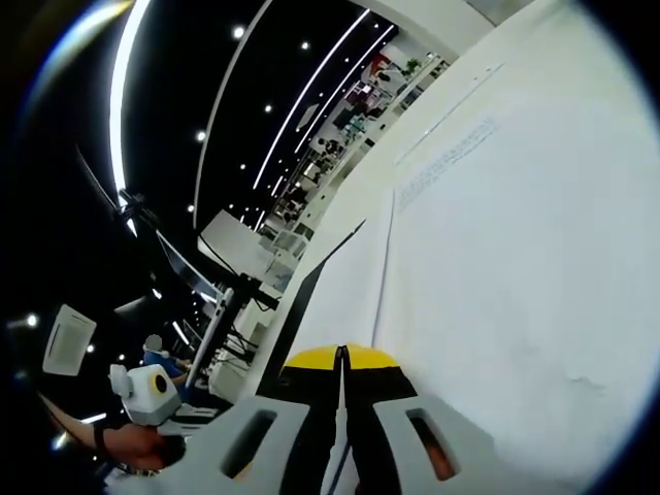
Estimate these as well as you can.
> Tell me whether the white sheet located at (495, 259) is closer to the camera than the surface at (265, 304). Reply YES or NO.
YES
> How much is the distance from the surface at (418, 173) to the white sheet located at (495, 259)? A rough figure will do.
173 mm
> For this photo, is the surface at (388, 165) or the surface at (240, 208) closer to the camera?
the surface at (388, 165)
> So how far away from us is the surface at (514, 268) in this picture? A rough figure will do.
67 mm
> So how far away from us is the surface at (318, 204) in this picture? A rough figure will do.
2724 mm
